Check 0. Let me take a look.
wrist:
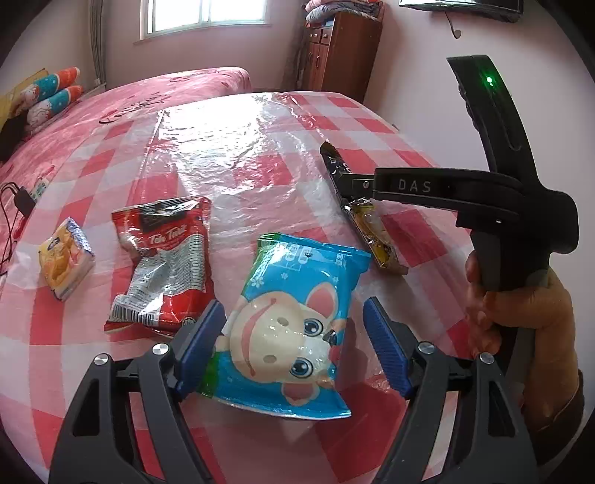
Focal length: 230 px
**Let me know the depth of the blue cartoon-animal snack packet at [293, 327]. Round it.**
10 centimeters.

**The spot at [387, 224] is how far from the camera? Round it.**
19 centimeters.

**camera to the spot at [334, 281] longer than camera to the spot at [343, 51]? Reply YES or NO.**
NO.

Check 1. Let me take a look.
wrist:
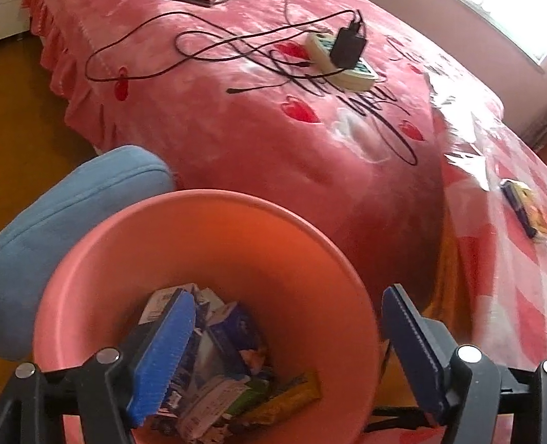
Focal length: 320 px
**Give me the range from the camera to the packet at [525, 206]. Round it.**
25 centimeters.

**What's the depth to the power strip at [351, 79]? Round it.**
50 centimeters.

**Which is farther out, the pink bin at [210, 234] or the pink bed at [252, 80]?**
The pink bed.

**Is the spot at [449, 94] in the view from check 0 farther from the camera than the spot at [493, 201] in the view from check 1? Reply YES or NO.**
YES.

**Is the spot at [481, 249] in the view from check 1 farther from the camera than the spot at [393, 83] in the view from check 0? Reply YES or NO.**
NO.

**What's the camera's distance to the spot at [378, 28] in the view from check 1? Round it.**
93 centimeters.

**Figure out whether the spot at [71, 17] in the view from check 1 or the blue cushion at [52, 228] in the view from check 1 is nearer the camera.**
The blue cushion at [52, 228] in the view from check 1.

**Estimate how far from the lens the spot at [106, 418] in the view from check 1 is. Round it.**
5 centimeters.

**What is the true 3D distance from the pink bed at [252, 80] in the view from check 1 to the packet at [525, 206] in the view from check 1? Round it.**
36 centimeters.

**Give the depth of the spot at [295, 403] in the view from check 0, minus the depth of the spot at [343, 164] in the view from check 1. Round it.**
-26 centimeters.

